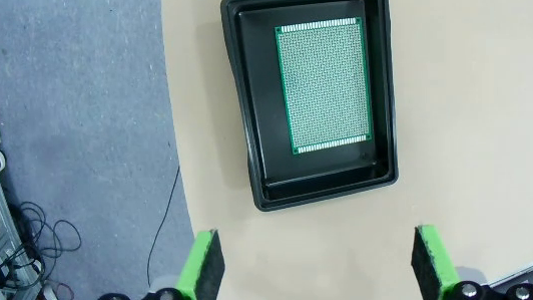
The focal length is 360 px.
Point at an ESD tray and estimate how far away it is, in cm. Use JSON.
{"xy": [255, 109], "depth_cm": 32.0}
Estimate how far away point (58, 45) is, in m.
0.980
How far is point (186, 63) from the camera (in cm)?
29.7
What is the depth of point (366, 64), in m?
0.333
